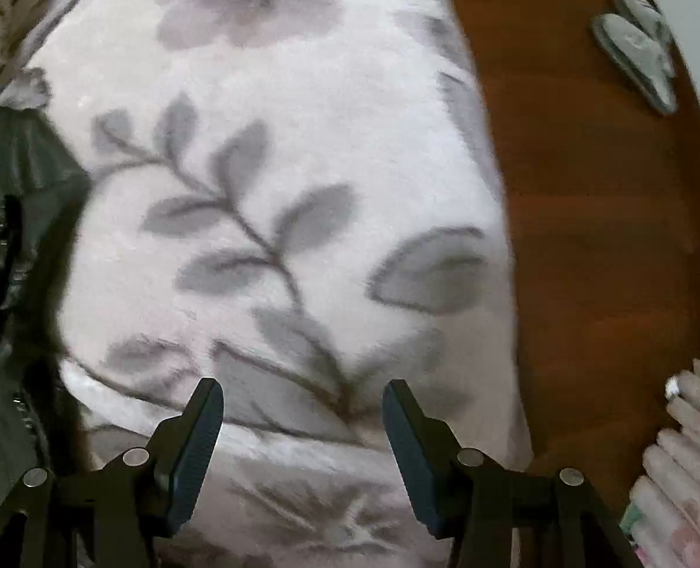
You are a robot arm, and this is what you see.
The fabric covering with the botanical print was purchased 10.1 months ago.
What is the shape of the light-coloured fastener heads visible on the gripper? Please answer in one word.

Round

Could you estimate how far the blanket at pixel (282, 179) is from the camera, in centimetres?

~18.1 centimeters

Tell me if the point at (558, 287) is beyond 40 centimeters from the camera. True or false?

false

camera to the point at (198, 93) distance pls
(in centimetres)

~18.3 centimeters

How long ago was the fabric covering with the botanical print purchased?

10.1 months ago

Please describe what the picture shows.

The picture shows a pale, plush blanket with a grey leaf and flower pattern seen between two dark gripper fingers, with a dark garment-like item on the left and a brown floor with footwear on the right.

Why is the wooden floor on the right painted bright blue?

The wooden floor is not blue; it is reddish-brown.

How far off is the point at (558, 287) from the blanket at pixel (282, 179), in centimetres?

~15.9 centimeters

